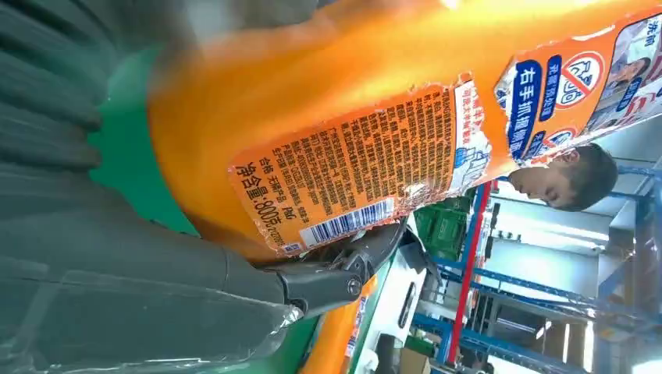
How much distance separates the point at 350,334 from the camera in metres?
0.527

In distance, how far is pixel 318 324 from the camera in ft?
1.879

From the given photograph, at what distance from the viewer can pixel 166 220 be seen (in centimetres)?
28.8

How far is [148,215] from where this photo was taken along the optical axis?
272mm

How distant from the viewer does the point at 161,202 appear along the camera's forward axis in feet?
0.920

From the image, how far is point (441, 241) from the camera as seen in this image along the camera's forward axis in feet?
8.613

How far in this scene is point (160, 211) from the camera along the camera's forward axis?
11.06 inches

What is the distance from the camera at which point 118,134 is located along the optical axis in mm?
239
